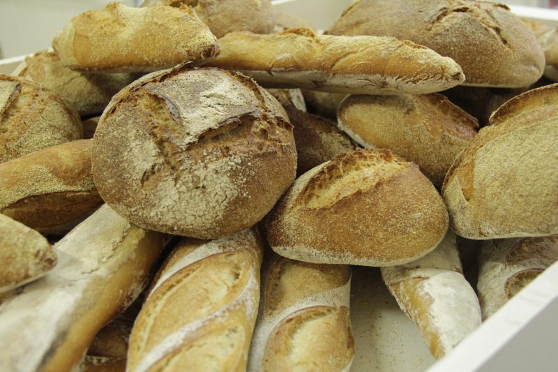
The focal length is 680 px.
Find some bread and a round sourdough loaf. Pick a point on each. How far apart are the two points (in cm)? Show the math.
Bread: at (336, 62), depth: about 80.2 cm
Round sourdough loaf: at (194, 152), depth: about 69.4 cm
Difference across the image: about 19.2 cm
Depth difference = 80.2 - 69.4 = 10.8 cm
Total distance = sqrt(difference across the image^2 + depth difference^2) = sqrt(19.2^2 + 10.8^2) = 22.0 cm
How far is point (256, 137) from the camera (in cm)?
73.0
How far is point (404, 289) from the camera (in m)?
0.739
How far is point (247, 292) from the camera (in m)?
0.689
